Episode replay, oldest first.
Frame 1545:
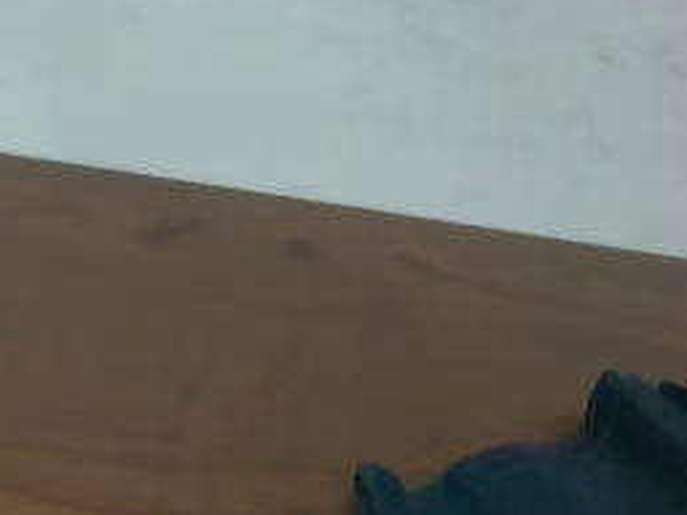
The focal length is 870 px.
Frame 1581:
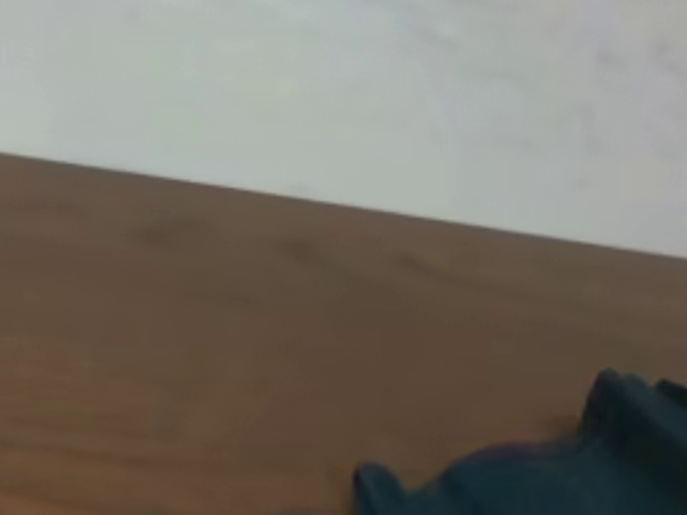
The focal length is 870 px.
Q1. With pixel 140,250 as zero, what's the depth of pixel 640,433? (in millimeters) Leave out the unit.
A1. -119

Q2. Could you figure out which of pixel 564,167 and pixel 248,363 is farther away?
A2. pixel 564,167

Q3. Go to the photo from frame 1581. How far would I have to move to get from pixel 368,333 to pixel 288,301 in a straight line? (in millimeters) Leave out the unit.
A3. 47

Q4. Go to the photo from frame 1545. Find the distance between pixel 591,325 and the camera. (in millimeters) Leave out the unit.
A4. 554

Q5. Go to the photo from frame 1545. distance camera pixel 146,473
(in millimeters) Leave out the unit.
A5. 341

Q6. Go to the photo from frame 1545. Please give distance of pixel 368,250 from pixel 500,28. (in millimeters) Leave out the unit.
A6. 161

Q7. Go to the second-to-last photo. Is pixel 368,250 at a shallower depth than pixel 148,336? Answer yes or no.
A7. no

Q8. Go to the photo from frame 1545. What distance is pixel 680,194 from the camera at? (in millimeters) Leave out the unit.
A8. 658

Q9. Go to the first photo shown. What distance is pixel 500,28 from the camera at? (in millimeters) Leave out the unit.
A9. 586

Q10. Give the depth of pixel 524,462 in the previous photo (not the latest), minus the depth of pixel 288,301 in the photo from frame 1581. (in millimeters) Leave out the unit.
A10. -113

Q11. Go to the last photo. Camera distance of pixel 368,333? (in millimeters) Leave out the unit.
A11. 482

